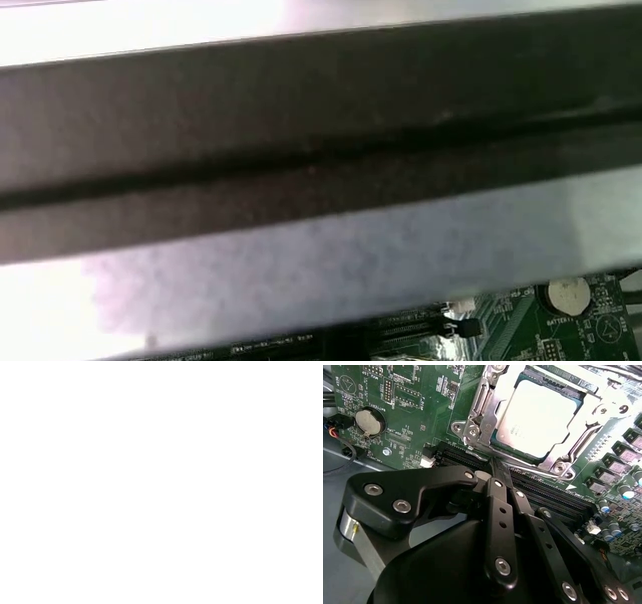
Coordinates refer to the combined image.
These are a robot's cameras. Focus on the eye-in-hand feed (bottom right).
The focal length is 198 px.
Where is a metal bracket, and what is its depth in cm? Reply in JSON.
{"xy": [478, 410], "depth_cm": 13.2}
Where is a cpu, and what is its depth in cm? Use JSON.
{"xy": [542, 414], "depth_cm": 12.5}
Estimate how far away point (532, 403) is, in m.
0.122
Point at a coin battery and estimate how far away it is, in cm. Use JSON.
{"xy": [368, 420], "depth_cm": 15.1}
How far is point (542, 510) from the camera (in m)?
0.122
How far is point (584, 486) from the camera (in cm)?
16.1
